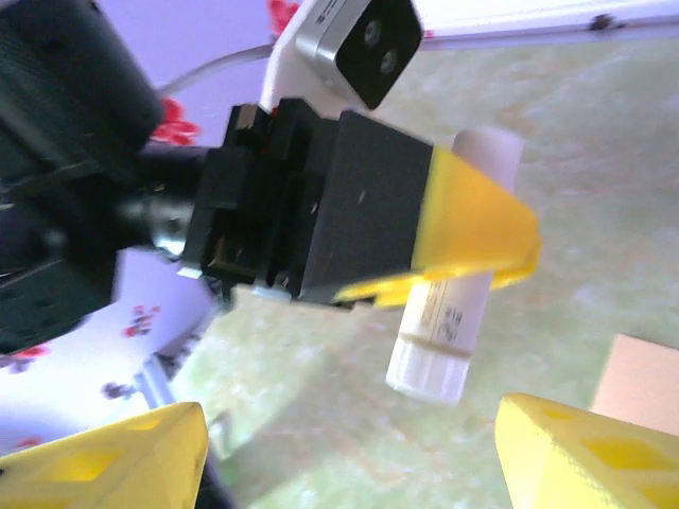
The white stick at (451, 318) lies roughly two inches from the fingertips.
